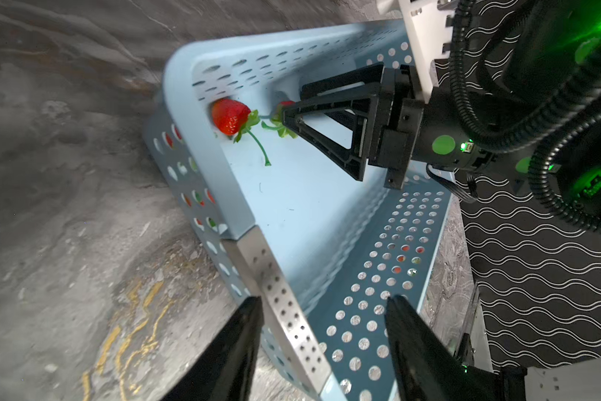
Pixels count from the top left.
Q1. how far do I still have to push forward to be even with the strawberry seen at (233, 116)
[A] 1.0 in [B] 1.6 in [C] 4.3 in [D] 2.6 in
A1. [C]

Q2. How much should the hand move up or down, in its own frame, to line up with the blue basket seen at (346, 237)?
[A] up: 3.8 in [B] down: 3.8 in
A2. [B]

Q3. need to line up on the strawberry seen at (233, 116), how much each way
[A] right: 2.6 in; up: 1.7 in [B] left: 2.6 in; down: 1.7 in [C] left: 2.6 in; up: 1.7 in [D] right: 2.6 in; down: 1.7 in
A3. [C]

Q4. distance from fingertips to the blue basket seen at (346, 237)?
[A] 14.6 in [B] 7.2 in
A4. [B]

